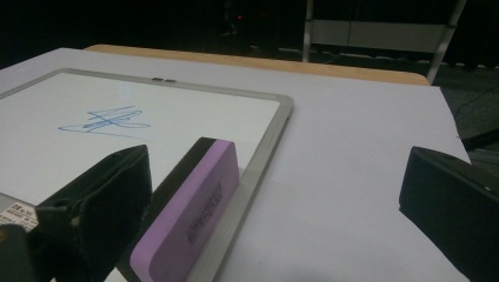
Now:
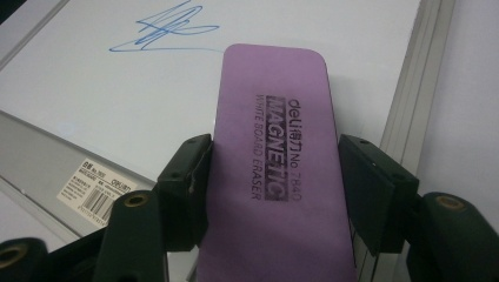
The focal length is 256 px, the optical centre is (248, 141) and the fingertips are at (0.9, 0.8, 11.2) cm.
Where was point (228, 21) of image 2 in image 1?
[158, 123]
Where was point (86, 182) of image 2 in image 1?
[12, 219]
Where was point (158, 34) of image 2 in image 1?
[103, 123]
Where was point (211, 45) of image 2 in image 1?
[141, 136]
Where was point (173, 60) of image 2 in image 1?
[111, 142]
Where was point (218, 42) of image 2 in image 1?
[146, 135]
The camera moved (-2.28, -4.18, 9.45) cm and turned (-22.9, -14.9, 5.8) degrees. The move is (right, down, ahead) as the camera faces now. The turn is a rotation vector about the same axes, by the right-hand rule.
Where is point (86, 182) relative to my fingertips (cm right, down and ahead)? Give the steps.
In image 1: (12, 219)
Lens distortion: small
Without the rotation = (12, 219) rotated by (22.9, 14.9, -5.8) degrees = (123, 126)
Parallax in y = 126 - 182 = -56 px
Pixels from centre = 126 - 141 = -15 px
Depth = (focal length * move down - pixels from centre * move ahead) / parallax = (256 * (-4.18) - (-15) * 9.45) / (-56) = (-1070.08 - (-141.75)) / (-56) = -928.33 / (-56) = 16.6 cm
Right of the camera = (x - centre x) * depth / focal length = (86 - 248) * 16.6 / 256 = -10.5 cm
Down from the camera = (y - centre y) * depth / focal length = (182 - 141) * 16.6 / 256 = 2.7 cm
From the fingertips = (right, down, depth) - fingertips = (-10.5, 2.7, 16.6) - (0.9, 0.8, 11.2) = (-11.4, 1.9, 5.4) cm
Between the fingers? no
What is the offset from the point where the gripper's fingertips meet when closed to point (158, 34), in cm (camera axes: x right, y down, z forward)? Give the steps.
In image 1: (103, 123)
Lens distortion: small
Without the rotation = (103, 123) rotated by (22.9, 14.9, -5.8) degrees = (166, 31)
Parallax in x = 166 - 158 = 8 px, too small to triangulate
Depth ≈ 23.9 cm
Right of the camera = (x - centre x) * depth / focal length = (158 - 248) * 23.9 / 256 = -8.4 cm
Down from the camera = (y - centre y) * depth / focal length = (34 - 141) * 23.9 / 256 = -10.0 cm
From the fingertips = (right, down, depth) - fingertips = (-8.4, -10.0, 23.9) - (0.9, 0.8, 11.2) = (-9.3, -10.8, 12.7) cm
Between the fingers? no
